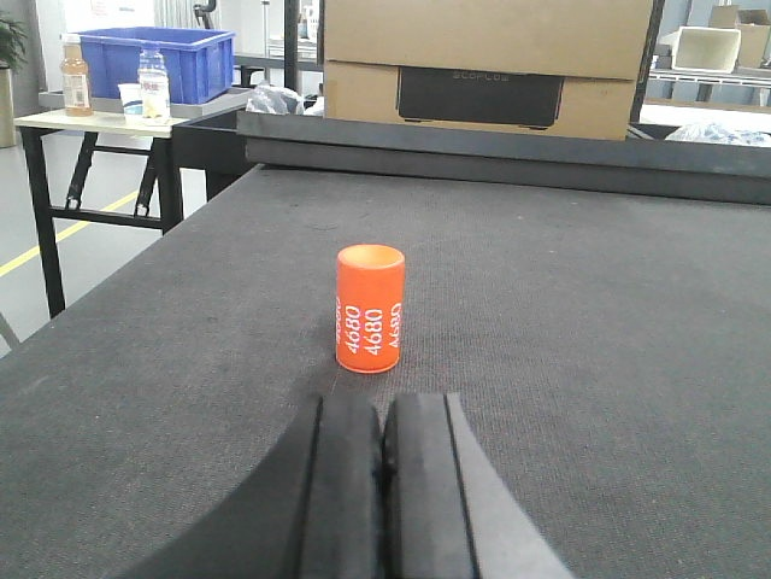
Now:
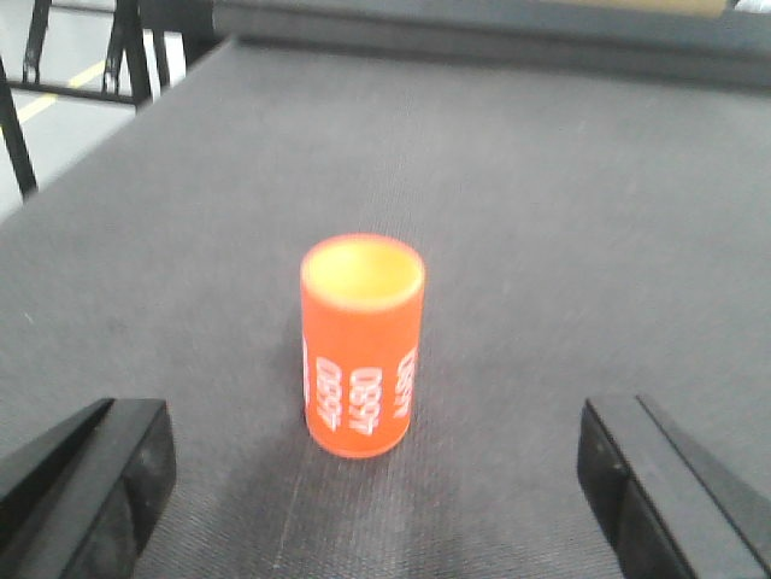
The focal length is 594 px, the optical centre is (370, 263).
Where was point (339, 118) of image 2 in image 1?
[344, 213]
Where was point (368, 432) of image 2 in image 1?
[374, 352]
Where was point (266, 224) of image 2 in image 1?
[300, 271]
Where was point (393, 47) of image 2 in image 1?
[381, 168]
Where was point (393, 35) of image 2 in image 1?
[381, 160]
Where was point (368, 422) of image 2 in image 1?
[374, 346]
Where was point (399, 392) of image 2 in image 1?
[392, 328]
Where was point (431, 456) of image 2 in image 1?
[411, 374]
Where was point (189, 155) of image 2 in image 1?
[242, 235]
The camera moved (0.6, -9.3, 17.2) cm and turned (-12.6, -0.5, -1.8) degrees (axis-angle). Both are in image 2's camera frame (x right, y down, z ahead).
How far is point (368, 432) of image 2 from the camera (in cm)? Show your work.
Match in image 1: (374, 352)
Lens distortion: small
Corrected for the turn = (374, 352) rotated by (12.6, 0.5, 1.8) degrees = (378, 221)
Parallax in y = 221 - 432 = -211 px
Pixels from centre = 221 - 263 = -42 px
Depth = (focal length * move down - pixels from centre * move ahead) / parallax = (594 * (-9.3) - (-42) * 17.2) / (-211) = (-5524.2 - (-722.4)) / (-211) = -4801.8 / (-211) = 22.8 cm
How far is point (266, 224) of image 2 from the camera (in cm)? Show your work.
Match in image 1: (300, 271)
Lens distortion: small
Corrected for the turn = (300, 271) rotated by (12.6, 0.5, 1.8) degrees = (306, 136)
Parallax in y = 136 - 224 = -88 px
Pixels from centre = 136 - 263 = -127 px
Depth = (focal length * move down - pixels from centre * move ahead) / parallax = (594 * (-9.3) - (-127) * 17.2) / (-88) = (-5524.2 - (-2184.4)) / (-88) = -3339.8 / (-88) = 38.0 cm
